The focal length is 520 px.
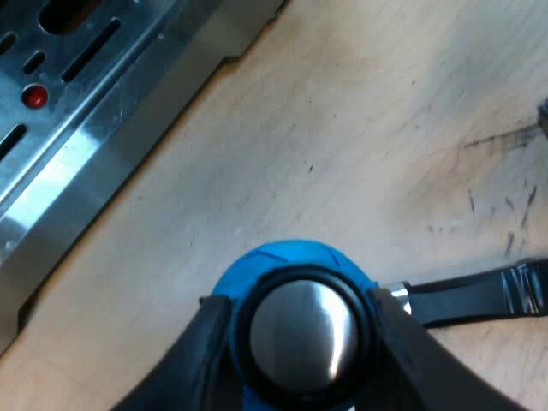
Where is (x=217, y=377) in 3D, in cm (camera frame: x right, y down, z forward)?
(-1.2, 3.0, 9.8)

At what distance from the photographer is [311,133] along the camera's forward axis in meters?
0.277

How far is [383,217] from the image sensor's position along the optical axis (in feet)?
0.872

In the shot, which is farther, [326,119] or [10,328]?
[326,119]

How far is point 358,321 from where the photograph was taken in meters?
0.088

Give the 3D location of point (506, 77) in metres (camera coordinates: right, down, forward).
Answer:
(0.125, -0.078, 0.291)

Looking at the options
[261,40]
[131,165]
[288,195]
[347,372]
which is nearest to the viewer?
[347,372]

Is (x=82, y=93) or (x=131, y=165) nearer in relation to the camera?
(x=82, y=93)

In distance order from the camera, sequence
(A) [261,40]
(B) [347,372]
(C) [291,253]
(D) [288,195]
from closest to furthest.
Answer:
(B) [347,372] → (C) [291,253] → (D) [288,195] → (A) [261,40]

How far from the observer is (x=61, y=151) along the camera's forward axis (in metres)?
0.210

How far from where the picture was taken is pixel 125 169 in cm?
23.5

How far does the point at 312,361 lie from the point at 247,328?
12mm

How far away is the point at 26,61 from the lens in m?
0.218

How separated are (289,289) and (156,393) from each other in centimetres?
2.6

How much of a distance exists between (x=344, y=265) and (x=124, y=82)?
0.136 meters

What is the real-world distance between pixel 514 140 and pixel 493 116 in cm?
1.7

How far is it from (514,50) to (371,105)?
91 millimetres

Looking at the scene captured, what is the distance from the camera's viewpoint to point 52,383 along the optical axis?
0.778 feet

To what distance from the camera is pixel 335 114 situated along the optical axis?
0.921 ft

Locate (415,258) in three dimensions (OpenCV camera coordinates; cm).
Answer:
(6.8, 2.0, 26.1)

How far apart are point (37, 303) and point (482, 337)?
212mm

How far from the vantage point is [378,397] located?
0.098 metres

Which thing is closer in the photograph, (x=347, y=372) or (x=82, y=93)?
(x=347, y=372)
